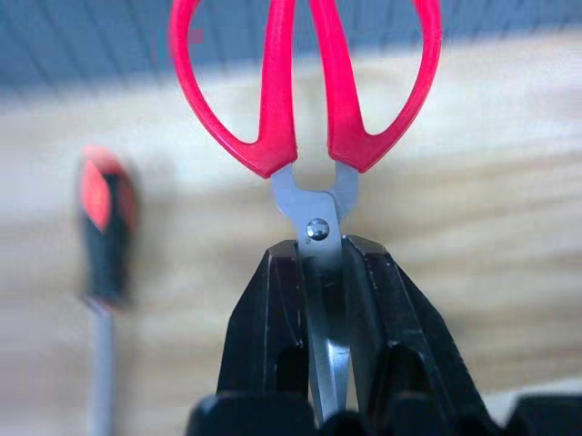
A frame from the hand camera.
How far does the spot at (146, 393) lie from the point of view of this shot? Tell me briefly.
The depth is 16.5 cm.

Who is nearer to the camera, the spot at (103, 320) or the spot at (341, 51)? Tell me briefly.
The spot at (341, 51), it seems.

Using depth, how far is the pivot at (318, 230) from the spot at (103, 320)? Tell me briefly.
approx 13.8 cm

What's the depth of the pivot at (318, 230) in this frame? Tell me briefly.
It's roughly 9.9 cm from the lens.

